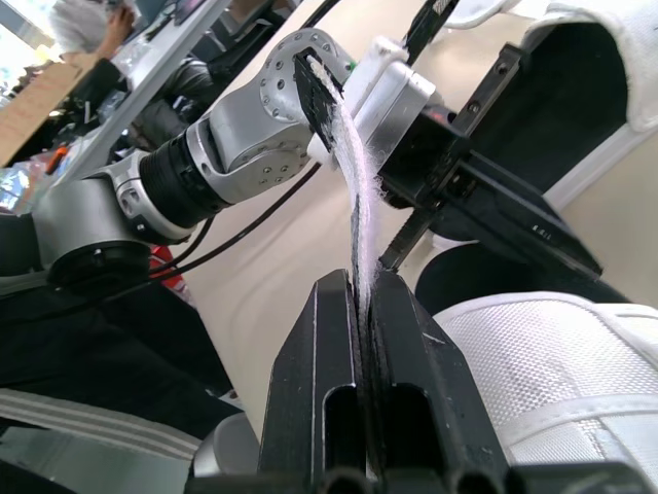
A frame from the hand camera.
When you look at this picture and think about how far things are from the camera, which would you say is nearer, the point at [595, 349] or the point at [73, 140]?
the point at [595, 349]

When you look at this picture and think about how far things are from the camera, which would you say is nearer, the point at [34, 392] or the point at [116, 170]?
the point at [116, 170]

When you look at this picture and think about how far things are from the camera, which would you say is nearer, the point at [509, 214] or the point at [76, 201]?
the point at [509, 214]

How far is it from the point at [73, 140] over to the point at [34, 392]?
0.734 meters

The point at [76, 201] from the point at [231, 420], distance?
0.283 meters

The point at [231, 420] is how far from the camera?
0.432 meters

